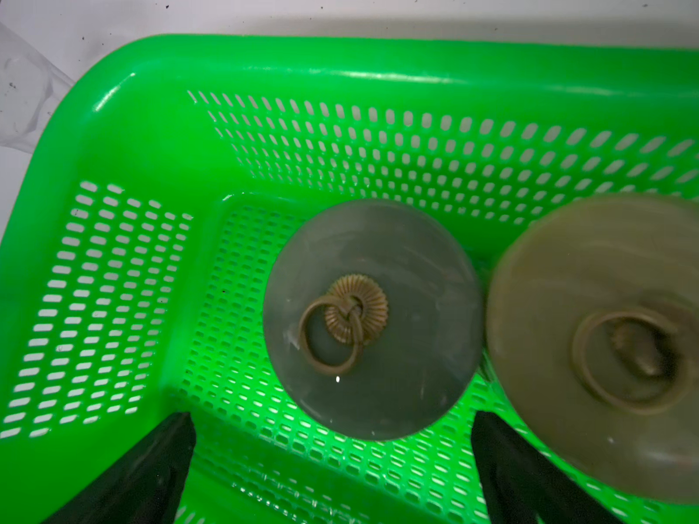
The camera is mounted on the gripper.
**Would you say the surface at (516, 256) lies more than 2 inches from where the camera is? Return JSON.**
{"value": true}

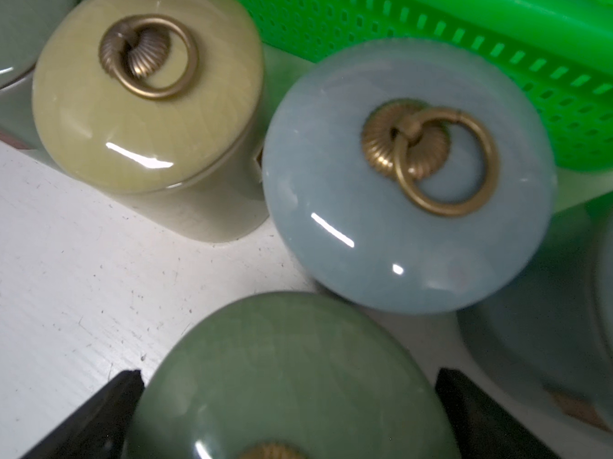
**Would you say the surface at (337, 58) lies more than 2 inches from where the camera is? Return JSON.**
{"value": true}

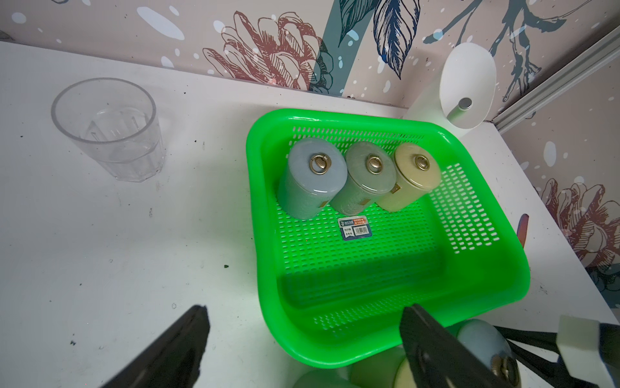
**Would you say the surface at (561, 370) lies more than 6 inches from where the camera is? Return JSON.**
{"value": true}

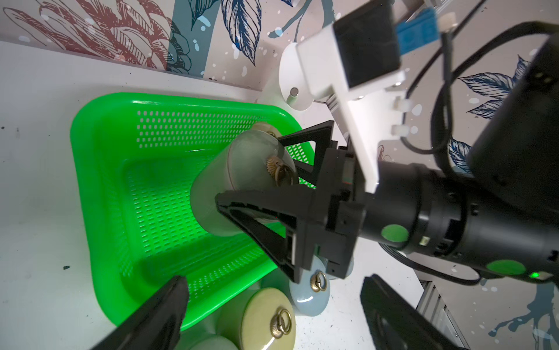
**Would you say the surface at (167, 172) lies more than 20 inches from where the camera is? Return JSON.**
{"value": false}

